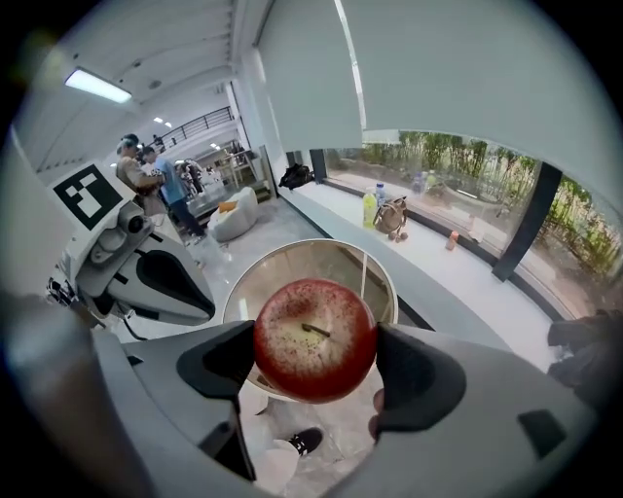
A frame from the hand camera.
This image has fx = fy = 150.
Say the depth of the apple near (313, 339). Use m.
0.06

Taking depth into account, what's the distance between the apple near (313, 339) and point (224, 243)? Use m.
2.24

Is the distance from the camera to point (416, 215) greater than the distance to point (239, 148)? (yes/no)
No.

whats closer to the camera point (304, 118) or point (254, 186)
point (304, 118)

